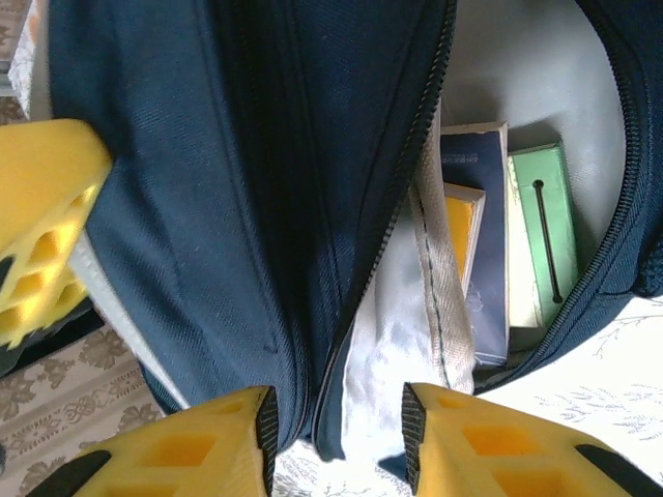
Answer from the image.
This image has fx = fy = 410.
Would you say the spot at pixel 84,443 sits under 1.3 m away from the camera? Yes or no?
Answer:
Yes.
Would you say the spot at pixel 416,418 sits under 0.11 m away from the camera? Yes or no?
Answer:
Yes.
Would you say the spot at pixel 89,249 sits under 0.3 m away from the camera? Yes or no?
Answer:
Yes.
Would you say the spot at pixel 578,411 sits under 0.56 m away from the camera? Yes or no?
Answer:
Yes.
